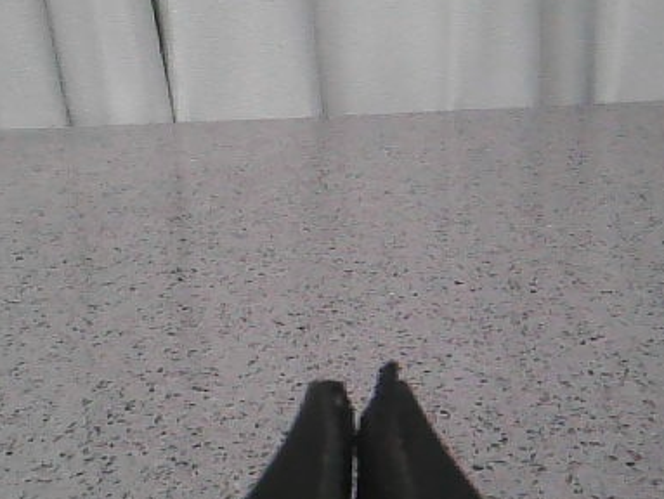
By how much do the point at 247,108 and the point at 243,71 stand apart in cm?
2.6

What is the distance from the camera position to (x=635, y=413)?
0.278 m

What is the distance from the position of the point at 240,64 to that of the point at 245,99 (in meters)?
0.025

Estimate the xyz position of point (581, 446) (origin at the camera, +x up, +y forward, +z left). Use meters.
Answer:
(-0.060, 0.264, -0.076)

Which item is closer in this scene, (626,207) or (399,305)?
(399,305)

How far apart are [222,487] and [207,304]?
0.114 meters

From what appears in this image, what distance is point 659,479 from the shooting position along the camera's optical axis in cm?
25.0

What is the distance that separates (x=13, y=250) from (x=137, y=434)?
0.567ft

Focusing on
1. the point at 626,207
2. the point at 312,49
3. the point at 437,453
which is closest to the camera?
the point at 437,453

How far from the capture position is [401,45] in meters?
0.597

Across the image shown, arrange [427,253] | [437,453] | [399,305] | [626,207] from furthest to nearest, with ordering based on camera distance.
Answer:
1. [626,207]
2. [427,253]
3. [399,305]
4. [437,453]

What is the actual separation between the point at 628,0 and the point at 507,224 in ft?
0.816

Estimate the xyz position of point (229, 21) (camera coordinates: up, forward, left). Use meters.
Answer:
(0.151, 0.562, 0.068)

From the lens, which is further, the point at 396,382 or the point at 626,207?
the point at 626,207

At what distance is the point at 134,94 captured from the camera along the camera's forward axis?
58.1 cm

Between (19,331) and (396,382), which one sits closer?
(396,382)

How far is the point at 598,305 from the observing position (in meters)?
0.342

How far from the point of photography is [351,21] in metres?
0.598

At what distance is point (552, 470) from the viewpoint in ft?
0.837

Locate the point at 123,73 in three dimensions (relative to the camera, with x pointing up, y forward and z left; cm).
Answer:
(11.8, 57.4, 14.0)

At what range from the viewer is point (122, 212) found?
452 mm

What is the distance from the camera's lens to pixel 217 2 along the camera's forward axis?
21.87 inches

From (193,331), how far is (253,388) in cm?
4.9
